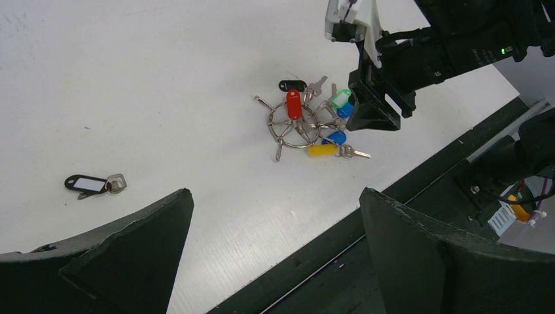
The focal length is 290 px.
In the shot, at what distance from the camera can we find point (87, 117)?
0.369 m

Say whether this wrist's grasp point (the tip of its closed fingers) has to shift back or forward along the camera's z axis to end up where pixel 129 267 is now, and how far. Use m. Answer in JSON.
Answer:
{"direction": "back", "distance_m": 0.063}

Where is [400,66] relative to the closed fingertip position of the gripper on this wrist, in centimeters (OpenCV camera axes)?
(13.0, -12.0, 15.6)

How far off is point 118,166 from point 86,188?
0.043 m

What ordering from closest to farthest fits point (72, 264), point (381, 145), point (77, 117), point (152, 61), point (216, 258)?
point (72, 264) → point (216, 258) → point (77, 117) → point (152, 61) → point (381, 145)

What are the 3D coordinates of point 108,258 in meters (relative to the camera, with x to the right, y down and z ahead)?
(-0.047, 0.027, 0.076)

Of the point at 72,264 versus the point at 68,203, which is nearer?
the point at 72,264

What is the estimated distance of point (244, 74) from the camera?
0.463m

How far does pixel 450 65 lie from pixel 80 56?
18.71 inches

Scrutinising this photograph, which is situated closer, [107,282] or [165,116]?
[107,282]

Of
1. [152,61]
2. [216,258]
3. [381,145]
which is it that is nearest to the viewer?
[216,258]

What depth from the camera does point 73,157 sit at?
0.345 metres

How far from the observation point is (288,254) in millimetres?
363

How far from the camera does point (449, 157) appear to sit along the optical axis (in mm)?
508

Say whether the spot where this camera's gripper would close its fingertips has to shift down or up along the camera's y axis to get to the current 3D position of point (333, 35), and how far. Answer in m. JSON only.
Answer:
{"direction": "up", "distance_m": 0.144}

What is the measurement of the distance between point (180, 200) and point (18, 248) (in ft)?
0.958

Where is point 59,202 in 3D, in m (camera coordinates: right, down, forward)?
(-0.254, 0.048, 0.321)

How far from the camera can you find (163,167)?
0.368 meters

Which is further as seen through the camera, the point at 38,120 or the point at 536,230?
the point at 536,230

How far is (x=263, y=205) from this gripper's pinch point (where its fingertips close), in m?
0.237

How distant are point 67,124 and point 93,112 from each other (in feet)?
0.110

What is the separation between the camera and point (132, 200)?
0.341 metres

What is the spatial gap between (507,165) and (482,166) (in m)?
0.037

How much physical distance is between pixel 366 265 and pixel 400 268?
31.2 centimetres

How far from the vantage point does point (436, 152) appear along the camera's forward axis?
1.644 feet

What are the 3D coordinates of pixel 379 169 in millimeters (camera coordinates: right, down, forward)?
(157, 15, 454)

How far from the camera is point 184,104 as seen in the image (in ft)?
1.352
